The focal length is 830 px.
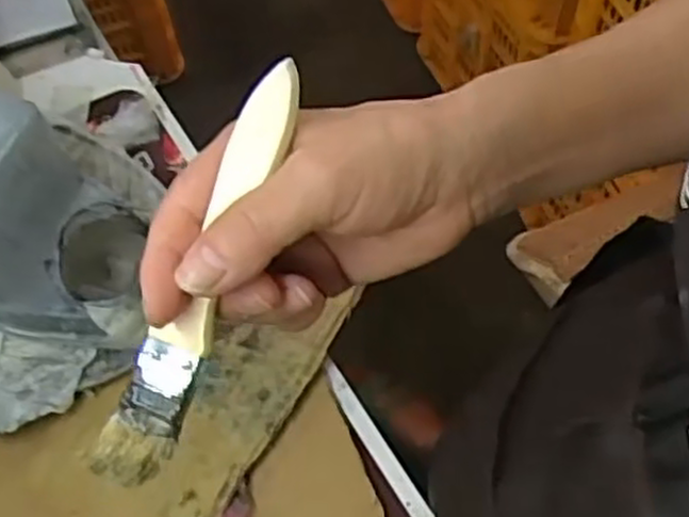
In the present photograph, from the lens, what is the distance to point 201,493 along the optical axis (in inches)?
18.31

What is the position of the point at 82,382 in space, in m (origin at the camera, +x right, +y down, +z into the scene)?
(-0.161, 0.076, 0.505)

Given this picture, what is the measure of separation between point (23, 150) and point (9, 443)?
177 mm

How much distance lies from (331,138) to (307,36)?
146.8 cm

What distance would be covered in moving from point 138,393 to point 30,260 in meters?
0.244

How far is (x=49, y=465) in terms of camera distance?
491 millimetres

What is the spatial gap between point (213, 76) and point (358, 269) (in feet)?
4.654

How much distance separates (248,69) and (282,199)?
1458 mm

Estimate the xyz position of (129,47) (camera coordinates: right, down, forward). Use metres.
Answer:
(-0.414, -0.406, 1.581)

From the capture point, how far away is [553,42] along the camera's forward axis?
45.03 inches

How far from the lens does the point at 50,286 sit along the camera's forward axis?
488 mm

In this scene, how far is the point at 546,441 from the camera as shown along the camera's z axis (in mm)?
339

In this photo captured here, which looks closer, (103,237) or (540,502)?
(540,502)

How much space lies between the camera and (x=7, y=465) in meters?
0.493

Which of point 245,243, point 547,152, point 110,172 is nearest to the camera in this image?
point 245,243

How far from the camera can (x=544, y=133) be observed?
12.13 inches

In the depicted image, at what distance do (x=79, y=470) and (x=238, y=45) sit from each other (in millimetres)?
1280

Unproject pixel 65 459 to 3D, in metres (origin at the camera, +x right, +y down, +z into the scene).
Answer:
(-0.167, 0.120, 0.491)

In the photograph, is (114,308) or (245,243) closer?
(245,243)

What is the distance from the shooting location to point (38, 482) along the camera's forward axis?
48.8 cm

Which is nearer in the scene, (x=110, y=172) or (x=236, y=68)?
(x=110, y=172)

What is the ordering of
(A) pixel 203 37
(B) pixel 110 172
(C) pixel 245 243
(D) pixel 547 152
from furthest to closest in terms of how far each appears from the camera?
1. (A) pixel 203 37
2. (B) pixel 110 172
3. (D) pixel 547 152
4. (C) pixel 245 243

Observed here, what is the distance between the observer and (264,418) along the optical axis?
1.617 feet
